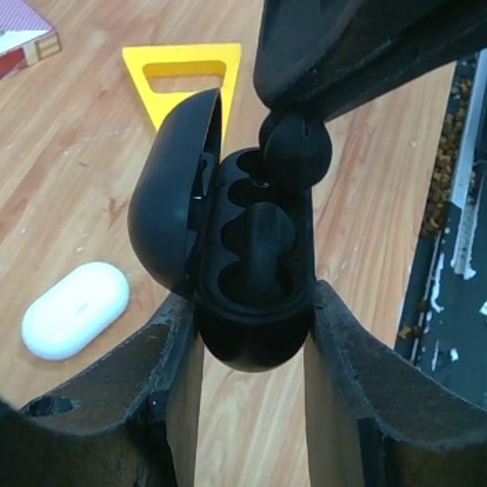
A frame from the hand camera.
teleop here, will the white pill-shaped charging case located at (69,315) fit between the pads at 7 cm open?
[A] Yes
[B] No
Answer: A
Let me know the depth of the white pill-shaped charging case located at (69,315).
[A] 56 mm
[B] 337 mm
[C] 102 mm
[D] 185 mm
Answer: B
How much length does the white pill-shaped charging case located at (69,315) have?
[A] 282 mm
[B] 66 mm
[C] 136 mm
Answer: B
